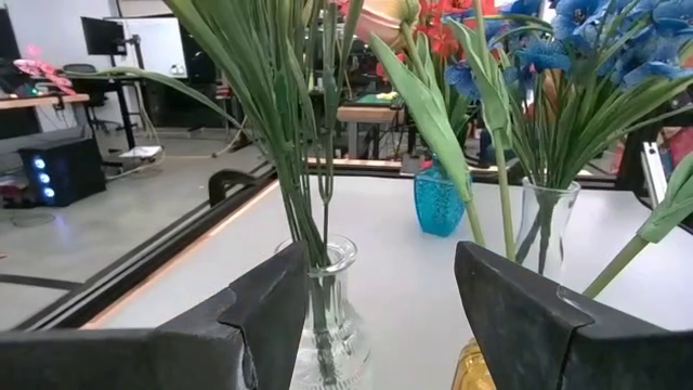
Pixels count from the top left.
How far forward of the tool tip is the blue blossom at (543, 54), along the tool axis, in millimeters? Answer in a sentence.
Only counting the approach direction, the blue blossom at (543, 54) is forward of the fingertip plane by 197mm.
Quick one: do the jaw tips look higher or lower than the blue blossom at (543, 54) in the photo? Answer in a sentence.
The jaw tips are lower in the photo.
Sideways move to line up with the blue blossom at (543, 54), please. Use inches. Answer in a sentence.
The lateral shift required before the jaws line up with the blue blossom at (543, 54) is 5.5in to the right.
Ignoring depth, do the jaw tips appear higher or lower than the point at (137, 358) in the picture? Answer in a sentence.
In the picture, the jaw tips appear higher than the point at (137, 358).
